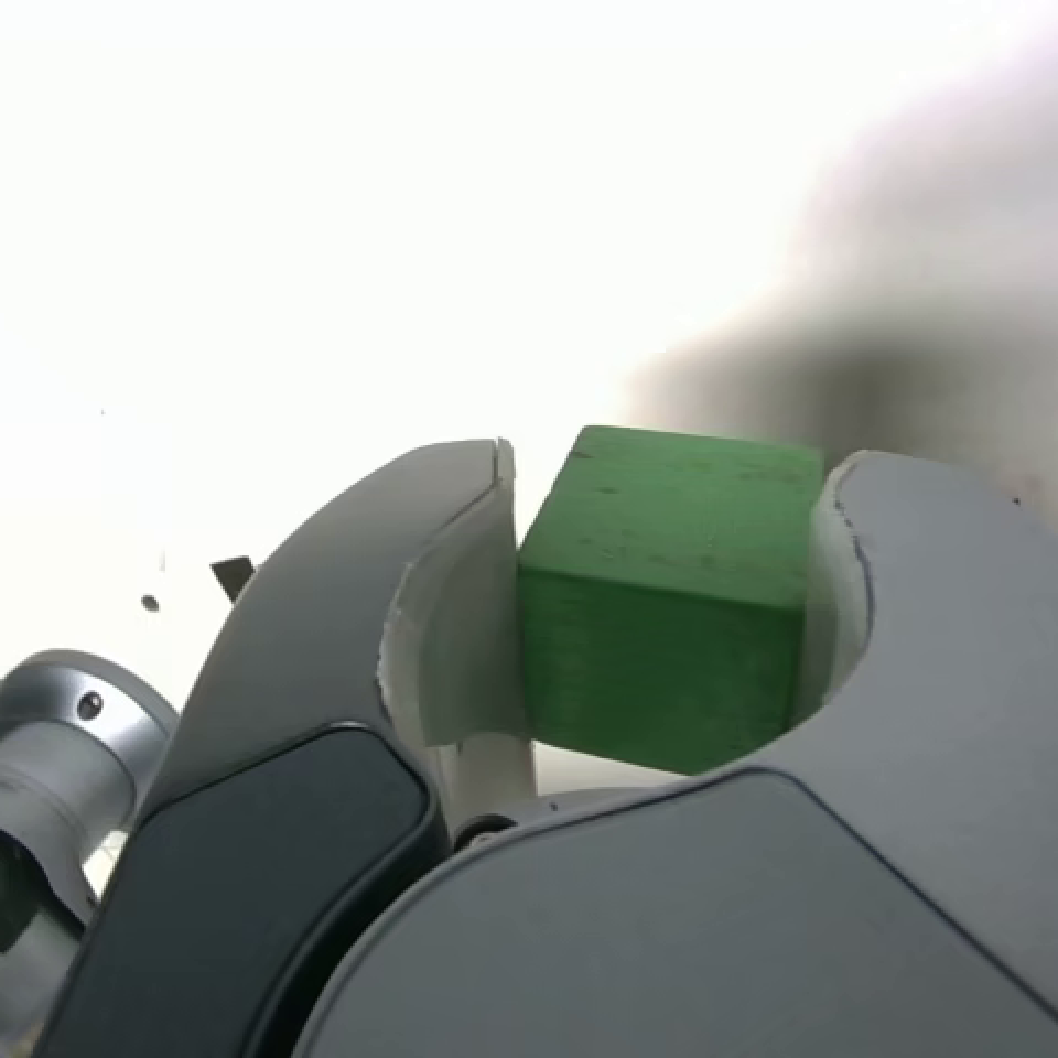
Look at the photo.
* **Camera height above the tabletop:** 26 centimetres
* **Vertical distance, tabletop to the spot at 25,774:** 5 centimetres
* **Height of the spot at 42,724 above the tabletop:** 3 centimetres
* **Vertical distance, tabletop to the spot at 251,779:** 21 centimetres
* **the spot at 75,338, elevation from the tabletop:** 0 centimetres
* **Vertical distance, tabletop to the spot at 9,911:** 10 centimetres
